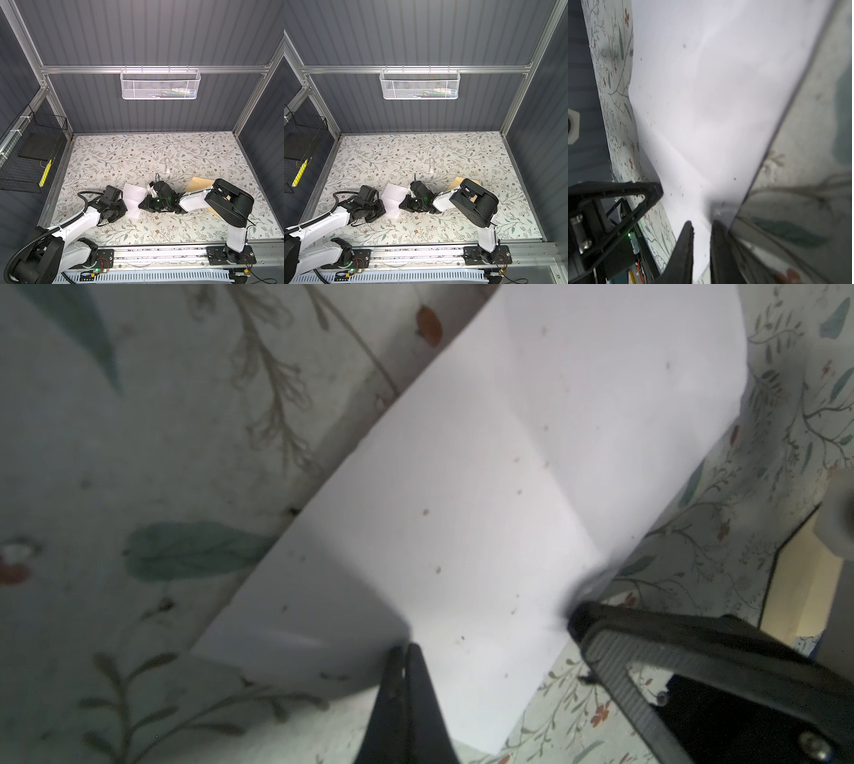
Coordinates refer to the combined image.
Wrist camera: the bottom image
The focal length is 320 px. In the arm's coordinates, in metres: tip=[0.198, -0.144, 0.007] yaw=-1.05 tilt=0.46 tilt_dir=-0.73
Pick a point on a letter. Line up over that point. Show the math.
Letter: pixel (514, 474)
Spot straight below the gripper: (396, 658)
Error right in the image ≈ 0.035 m
Error up in the image ≈ 0.053 m
Image right, in the arm's axes = (cos(yaw), sin(yaw)) = (cos(-1.05), sin(-1.05)) = (0.498, -0.867)
Image up, in the arm's axes = (-sin(yaw), cos(yaw)) = (0.867, 0.498)
Move = error right × image right + error up × image up = 0.035 × (0.498, -0.867) + 0.053 × (0.867, 0.498) = (0.063, -0.004) m
New position = tip + move = (0.198, -0.144) + (0.063, -0.004) = (0.261, -0.148) m
Distance to move = √(0.063² + (-0.004)²) = 0.063 m
Lined up to begin with (within 0.02 m)? 0.063 ≥ 0.02, so no
